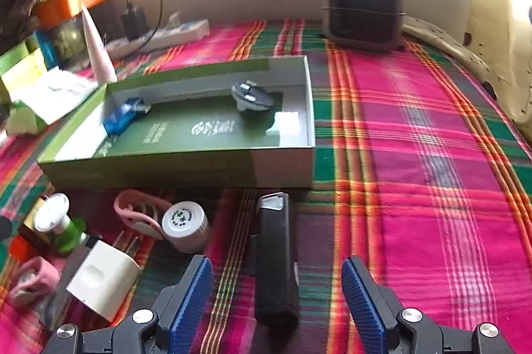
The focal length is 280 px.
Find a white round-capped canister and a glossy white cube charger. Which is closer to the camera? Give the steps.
White round-capped canister: pixel (185, 225), depth ≈ 15.3 cm
Glossy white cube charger: pixel (105, 279), depth ≈ 12.9 cm
Compare the depths: 12.9 < 15.3
Answer: glossy white cube charger
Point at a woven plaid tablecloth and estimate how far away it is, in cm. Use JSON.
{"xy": [435, 204], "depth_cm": 16.8}
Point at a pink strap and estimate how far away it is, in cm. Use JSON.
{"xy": [141, 211], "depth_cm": 17.0}
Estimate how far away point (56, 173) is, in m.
0.191
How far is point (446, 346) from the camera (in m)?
0.063
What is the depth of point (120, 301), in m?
0.135
